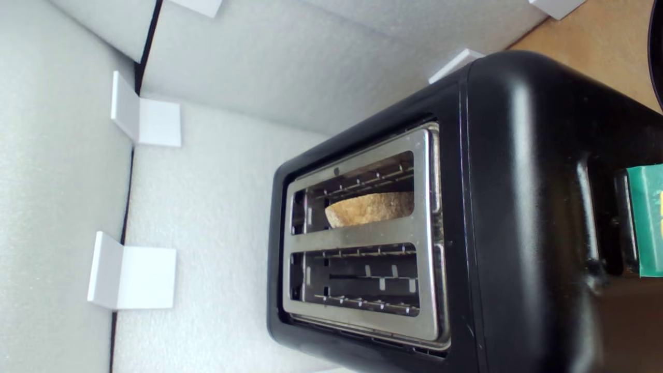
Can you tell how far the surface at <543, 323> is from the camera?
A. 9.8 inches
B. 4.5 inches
A
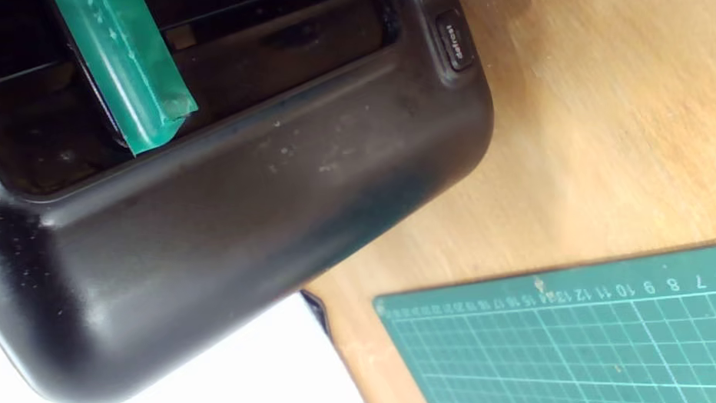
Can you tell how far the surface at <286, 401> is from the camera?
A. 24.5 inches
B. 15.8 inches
A
